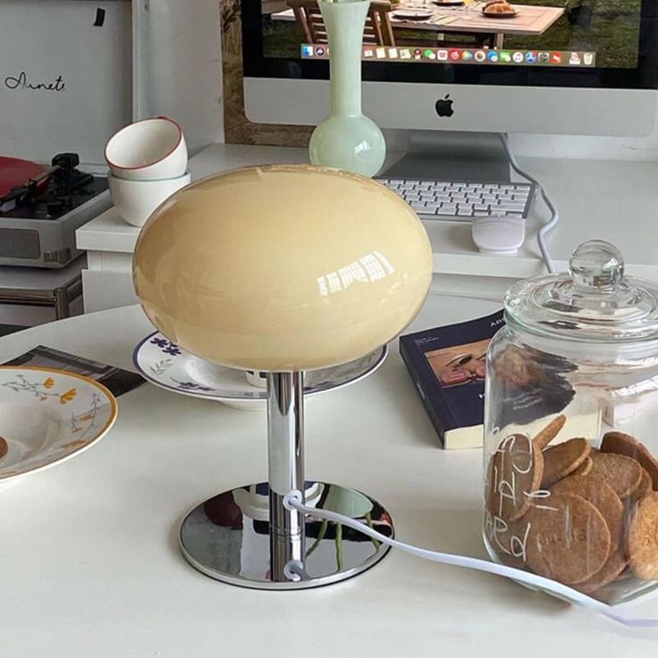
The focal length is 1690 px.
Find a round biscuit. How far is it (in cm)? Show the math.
Location: (567, 539)
Opposite edges: (551, 494), (582, 582)
Size in pixels = √((582 − 551)² + (582 − 494)²) = 93 px
Real size ≈ 7.2 cm
Depth = focal length × real size / size in pixels = 1690 × 7.2 / 93 = 130.8 cm
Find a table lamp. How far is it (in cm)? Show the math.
Location: (283, 322)
Opposite edges: (280, 586), (287, 164)
Size in pixels = √((287 − 280)² + (586 − 164)²) = 422 px
Real size ≈ 32.1 cm
Depth = focal length × real size / size in pixels = 1690 × 32.1 / 422 = 128.6 cm
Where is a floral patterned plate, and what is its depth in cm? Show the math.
Location: (232, 380)
Opposite edges: (136, 367), (374, 371)
Size in pixels = √((374 − 136)² + (371 − 367)²) = 238 px
Real size ≈ 23.5 cm
Depth = focal length × real size / size in pixels = 1690 × 23.5 / 238 = 166.9 cm
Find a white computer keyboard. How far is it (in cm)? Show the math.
Location: (463, 198)
Opposite edges: (377, 180), (531, 201)
Size in pixels = √((531 − 377)² + (201 − 180)²) = 155 px
Real size ≈ 21.0 cm
Depth = focal length × real size / size in pixels = 1690 × 21.0 / 155 = 229.0 cm
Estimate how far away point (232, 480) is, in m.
1.509
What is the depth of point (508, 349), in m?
1.373
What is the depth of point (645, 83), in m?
2.305
